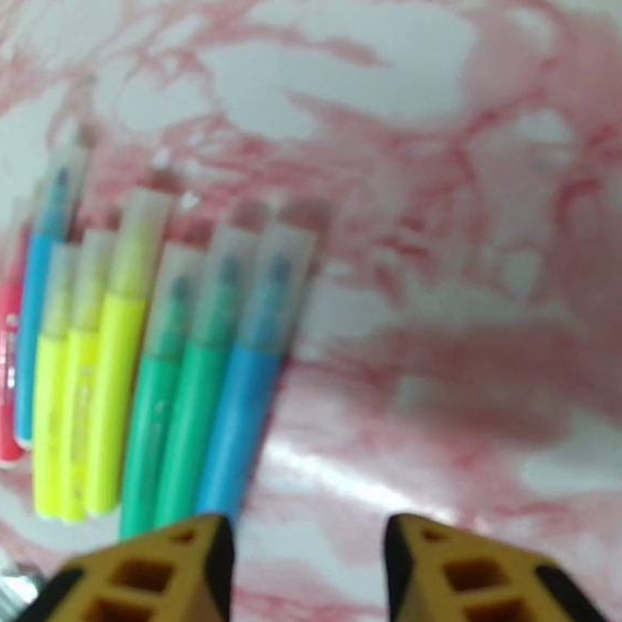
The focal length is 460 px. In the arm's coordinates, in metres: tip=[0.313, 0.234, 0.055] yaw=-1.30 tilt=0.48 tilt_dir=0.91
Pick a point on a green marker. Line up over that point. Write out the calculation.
Green marker: at (231, 254)
Where the gripper would land: (366, 459)
Error right in the image: about -0.042 m
Error up in the image: about 0.063 m
Image right, in the arm's axes = (cos(yaw), sin(yaw)) = (cos(-1.30), sin(-1.30)) = (0.267, -0.964)
Image up, in the arm's axes = (-sin(yaw), cos(yaw)) = (0.964, 0.267)
Move = error right * image right + error up * image up = -0.042 * (0.267, -0.964) + 0.063 * (0.964, 0.267) = (0.050, 0.057) m
Target = tip + move = (0.313, 0.234) + (0.050, 0.057) = (0.363, 0.291) m
Distance to move = sqrt(0.050^2 + 0.057^2) = 0.076 m
Lined up before moving (within 0.02 m)? 0.076 >= 0.02, so no
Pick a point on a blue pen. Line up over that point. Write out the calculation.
Blue pen: at (286, 254)
Where the gripper would land: (366, 459)
Error right in the image: about -0.024 m
Error up in the image: about 0.063 m
Image right, in the arm's axes = (cos(yaw), sin(yaw)) = (cos(-1.30), sin(-1.30)) = (0.267, -0.964)
Image up, in the arm's axes = (-sin(yaw), cos(yaw)) = (0.964, 0.267)
Move = error right * image right + error up * image up = -0.024 * (0.267, -0.964) + 0.063 * (0.964, 0.267) = (0.054, 0.040) m
Target = tip + move = (0.313, 0.234) + (0.054, 0.040) = (0.367, 0.274) m
Distance to move = sqrt(0.054^2 + 0.040^2) = 0.067 m
Lined up before moving (within 0.02 m)? 0.067 >= 0.02, so no
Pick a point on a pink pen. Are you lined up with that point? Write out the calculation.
Pink pen: at (7, 452)
Where the gripper would land: (366, 459)
Error right in the image: about -0.172 m
Error up in the image: about -0.025 m
Image right, in the arm's axes = (cos(yaw), sin(yaw)) = (cos(-1.30), sin(-1.30)) = (0.267, -0.964)
Image up, in the arm's axes = (-sin(yaw), cos(yaw)) = (0.964, 0.267)
Move = error right * image right + error up * image up = -0.172 * (0.267, -0.964) + (-0.025) * (0.964, 0.267) = (-0.070, 0.159) m
Target = tip + move = (0.313, 0.234) + (-0.070, 0.159) = (0.243, 0.393) m
Distance to move = sqrt((-0.070)^2 + 0.159^2) = 0.174 m
Lined up (within 0.02 m)? 0.174 >= 0.02, so no
